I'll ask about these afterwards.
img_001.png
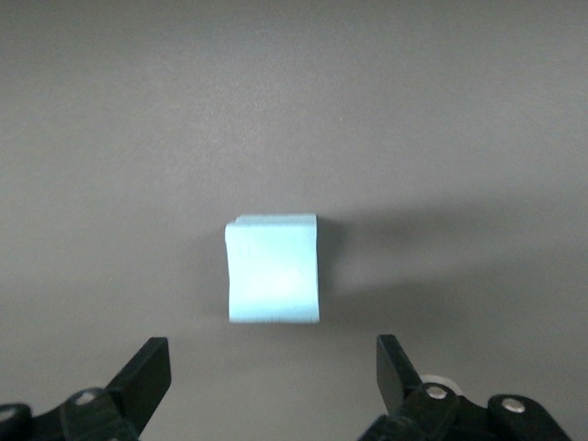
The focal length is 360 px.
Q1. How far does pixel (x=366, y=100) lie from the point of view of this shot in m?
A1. 0.260 m from the camera.

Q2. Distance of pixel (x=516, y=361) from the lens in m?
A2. I'd estimate 0.280 m.

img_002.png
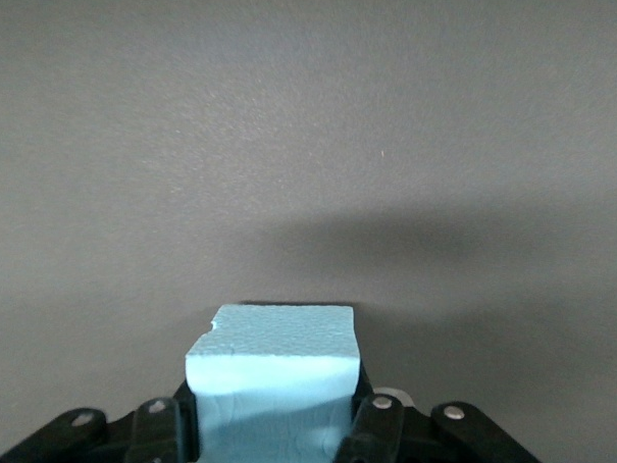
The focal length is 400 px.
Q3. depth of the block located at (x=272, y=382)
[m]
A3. Approximately 0.126 m.

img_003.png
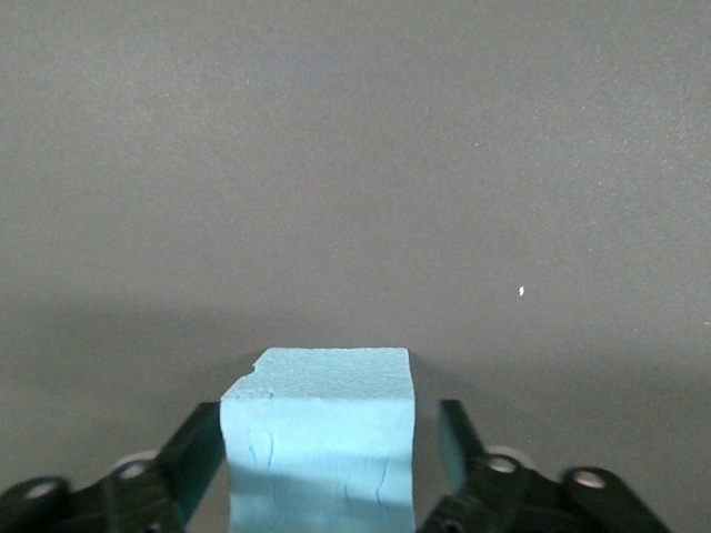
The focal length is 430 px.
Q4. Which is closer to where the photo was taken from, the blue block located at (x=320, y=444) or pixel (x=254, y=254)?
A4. The blue block located at (x=320, y=444) is in front.

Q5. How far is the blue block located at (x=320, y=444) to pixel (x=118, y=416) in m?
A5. The distance is about 0.107 m.

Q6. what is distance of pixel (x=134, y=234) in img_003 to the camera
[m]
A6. Roughly 0.177 m.

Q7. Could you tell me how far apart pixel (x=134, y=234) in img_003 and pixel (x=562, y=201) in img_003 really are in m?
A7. Estimated: 0.173 m.

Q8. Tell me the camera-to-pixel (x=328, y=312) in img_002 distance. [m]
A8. It's roughly 0.176 m from the lens.

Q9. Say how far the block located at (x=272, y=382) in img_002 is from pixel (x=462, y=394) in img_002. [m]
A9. It's about 0.111 m.

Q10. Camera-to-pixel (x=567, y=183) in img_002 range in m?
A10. Roughly 0.176 m from the viewpoint.

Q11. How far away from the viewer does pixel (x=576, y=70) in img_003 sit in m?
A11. It's roughly 0.164 m from the lens.

